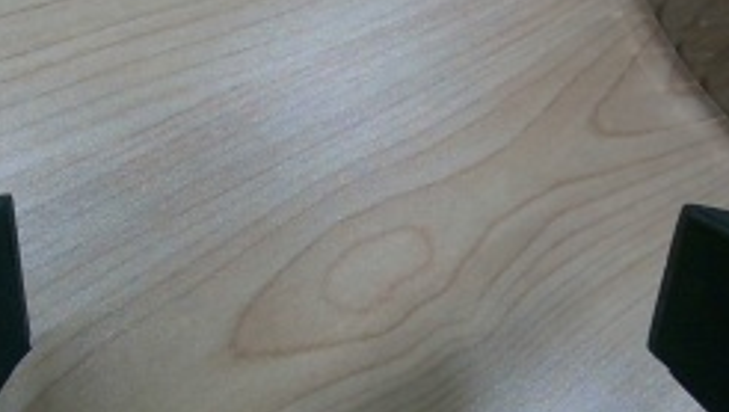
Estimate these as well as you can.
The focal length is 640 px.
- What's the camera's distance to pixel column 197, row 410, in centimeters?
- 10.4 centimeters
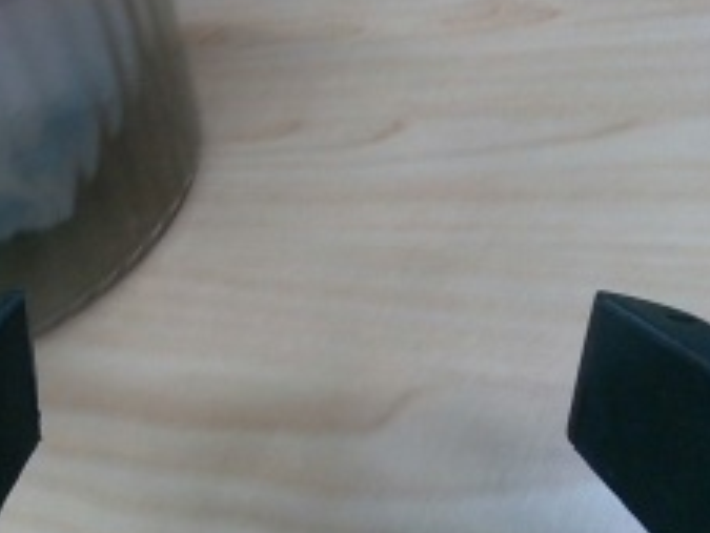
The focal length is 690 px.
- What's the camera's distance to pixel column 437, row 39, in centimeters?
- 25.5 centimeters
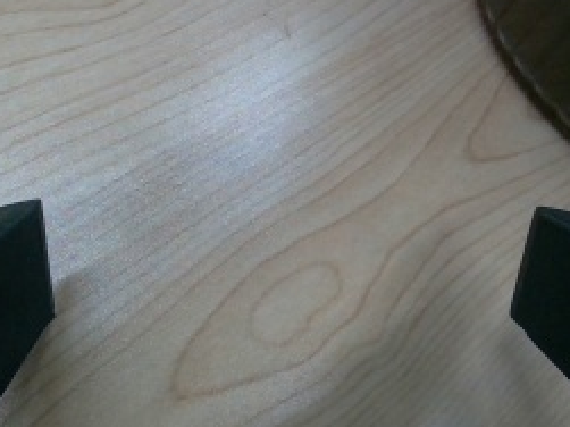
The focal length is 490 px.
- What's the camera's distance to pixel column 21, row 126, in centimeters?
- 11.0 centimeters
